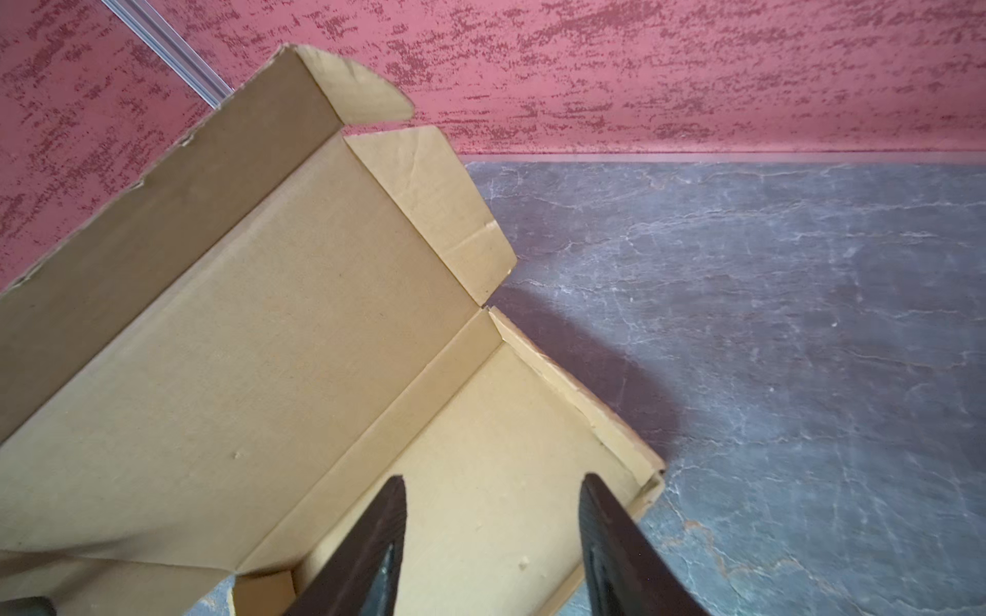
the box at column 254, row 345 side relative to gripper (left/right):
left
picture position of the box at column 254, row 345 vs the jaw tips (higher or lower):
higher
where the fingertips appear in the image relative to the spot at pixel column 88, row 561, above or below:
above
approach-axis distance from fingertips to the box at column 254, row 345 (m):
0.098
